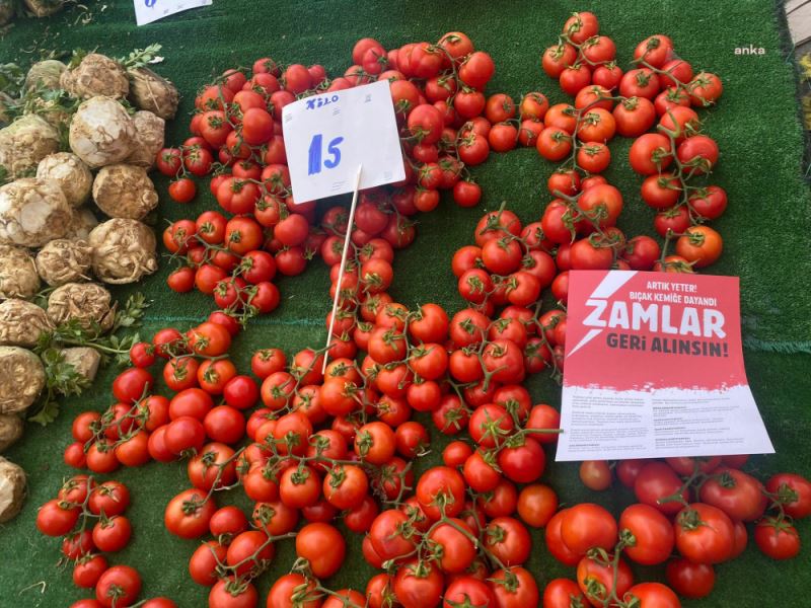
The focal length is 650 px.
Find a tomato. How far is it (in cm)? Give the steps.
Position in the image: (704, 533)
Edge pixels: (681, 510), (727, 558)
Size in the image = √((727 − 681)² + (558 − 510)²) = 66 px
Physical size ≈ 5.8 cm
Depth = focal length × physical size ÷ size in the image = 650 × 5.8 ÷ 66 = 57.1 cm
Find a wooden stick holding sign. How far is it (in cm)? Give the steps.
Position in the image: (342, 266)
Edge pixels: (321, 373), (360, 166)
Size in the image = √((360 − 321)² + (373 − 166)²) = 211 px
Physical size ≈ 25.2 cm
Depth = focal length × physical size ÷ size in the image = 650 × 25.2 ÷ 211 = 77.6 cm
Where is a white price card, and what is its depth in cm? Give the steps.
Position in the image: (342, 141)
Edge pixels: (289, 167), (393, 116)
Size in the image = √((393 − 289)² + (167 − 116)²) = 116 px
Physical size ≈ 14.2 cm
Depth = focal length × physical size ÷ size in the image = 650 × 14.2 ÷ 116 = 79.6 cm
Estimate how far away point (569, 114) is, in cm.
82.6
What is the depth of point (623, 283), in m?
0.636
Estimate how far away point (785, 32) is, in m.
0.837
